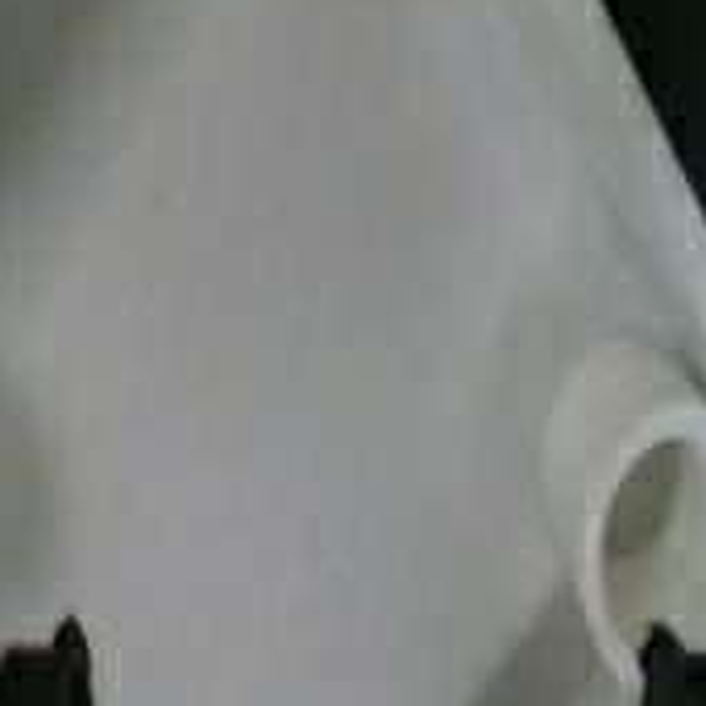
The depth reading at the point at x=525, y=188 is 0.14m.
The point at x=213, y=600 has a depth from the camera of 0.16m.
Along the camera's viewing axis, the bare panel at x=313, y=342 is 0.15m out.
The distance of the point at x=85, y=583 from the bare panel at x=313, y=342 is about 0.06m.
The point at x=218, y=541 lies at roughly 0.15m from the camera.
